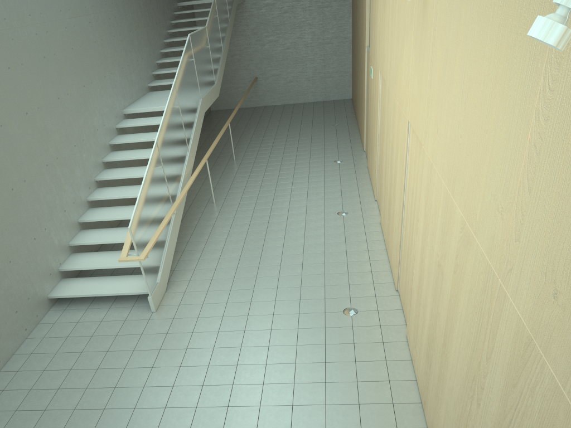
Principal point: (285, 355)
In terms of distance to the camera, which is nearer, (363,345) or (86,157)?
(363,345)

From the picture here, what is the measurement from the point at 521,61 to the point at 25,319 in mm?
5932

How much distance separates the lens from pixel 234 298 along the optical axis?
6317mm

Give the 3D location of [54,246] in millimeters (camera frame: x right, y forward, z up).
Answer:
(-3261, 6683, 1540)

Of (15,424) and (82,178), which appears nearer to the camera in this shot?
(15,424)

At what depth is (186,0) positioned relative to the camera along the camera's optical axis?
13.5 m

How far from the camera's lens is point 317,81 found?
15193 mm

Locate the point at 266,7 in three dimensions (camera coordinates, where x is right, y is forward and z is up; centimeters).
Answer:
(-57, 1408, 1035)

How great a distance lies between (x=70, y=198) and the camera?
714cm

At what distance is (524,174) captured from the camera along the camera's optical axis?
1976 mm

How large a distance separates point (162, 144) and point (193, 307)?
2472 mm

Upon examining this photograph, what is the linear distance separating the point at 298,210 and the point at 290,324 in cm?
356

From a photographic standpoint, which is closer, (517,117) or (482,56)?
(517,117)

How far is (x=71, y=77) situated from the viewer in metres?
7.26

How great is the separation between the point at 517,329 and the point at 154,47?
11.9m

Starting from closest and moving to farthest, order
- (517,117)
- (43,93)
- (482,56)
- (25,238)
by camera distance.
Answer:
(517,117), (482,56), (25,238), (43,93)

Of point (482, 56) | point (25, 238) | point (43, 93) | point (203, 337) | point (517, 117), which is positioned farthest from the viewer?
point (43, 93)

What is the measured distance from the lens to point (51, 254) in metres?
6.61

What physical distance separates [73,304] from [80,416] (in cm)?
237

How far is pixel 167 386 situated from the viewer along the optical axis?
505cm

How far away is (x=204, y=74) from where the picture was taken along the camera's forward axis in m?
9.20

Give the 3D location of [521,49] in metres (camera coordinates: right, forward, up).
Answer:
(0.98, 1.97, 1.27)

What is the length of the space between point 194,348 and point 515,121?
415cm
